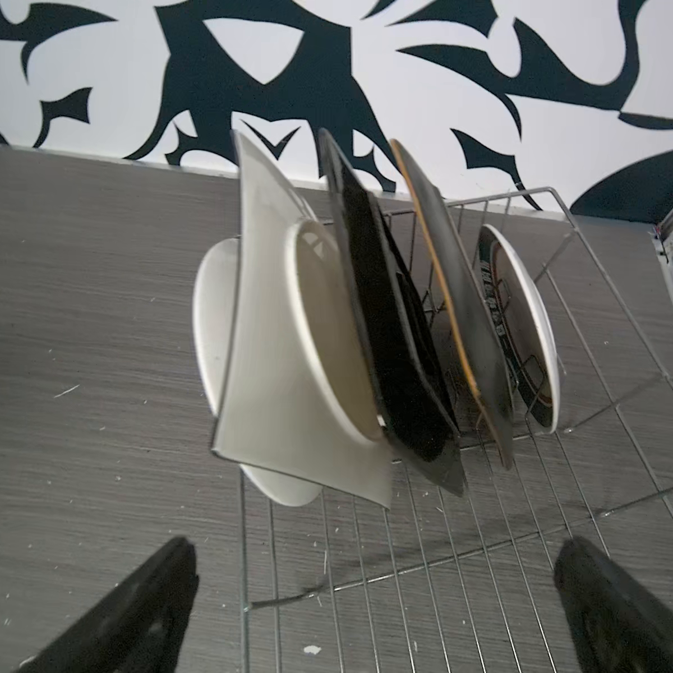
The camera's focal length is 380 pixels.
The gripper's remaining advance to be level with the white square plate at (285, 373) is 100 millimeters.
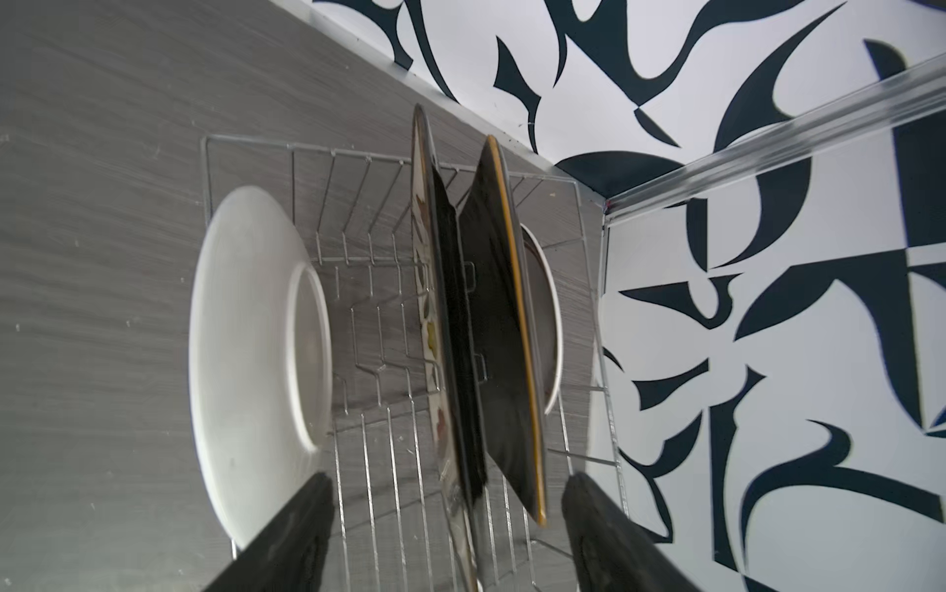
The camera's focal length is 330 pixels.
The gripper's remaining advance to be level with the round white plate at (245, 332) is 61 millimeters.
